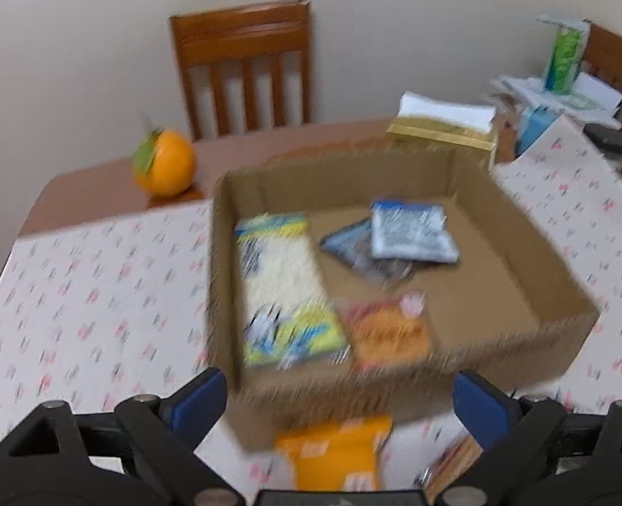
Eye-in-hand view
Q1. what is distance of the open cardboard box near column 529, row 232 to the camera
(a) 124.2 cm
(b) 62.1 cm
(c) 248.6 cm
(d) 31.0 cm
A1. d

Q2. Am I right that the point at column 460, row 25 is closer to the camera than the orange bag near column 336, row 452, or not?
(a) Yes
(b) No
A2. b

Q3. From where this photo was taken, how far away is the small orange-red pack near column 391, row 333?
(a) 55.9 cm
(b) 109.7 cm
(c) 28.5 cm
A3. c

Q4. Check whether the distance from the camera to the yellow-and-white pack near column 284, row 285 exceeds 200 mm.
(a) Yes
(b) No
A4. a

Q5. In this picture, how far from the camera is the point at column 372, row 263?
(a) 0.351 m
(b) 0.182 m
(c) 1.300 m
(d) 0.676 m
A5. a

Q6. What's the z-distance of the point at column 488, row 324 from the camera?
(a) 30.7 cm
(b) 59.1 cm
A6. a

